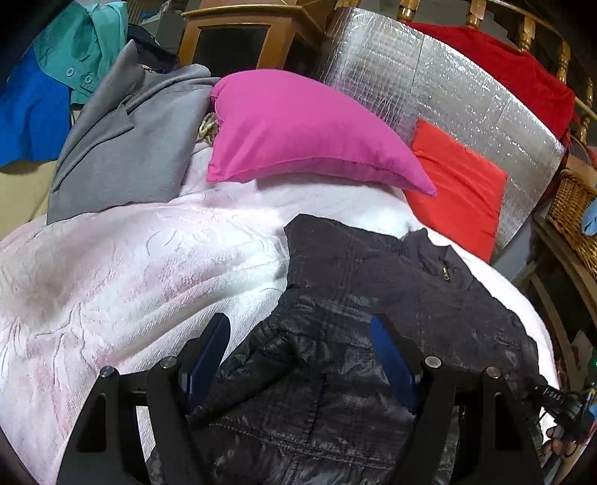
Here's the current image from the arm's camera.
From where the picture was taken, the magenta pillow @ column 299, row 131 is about 24.9 cm away.
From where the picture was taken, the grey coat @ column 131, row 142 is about 26.7 cm away.
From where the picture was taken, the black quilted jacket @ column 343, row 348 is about 19.1 cm away.
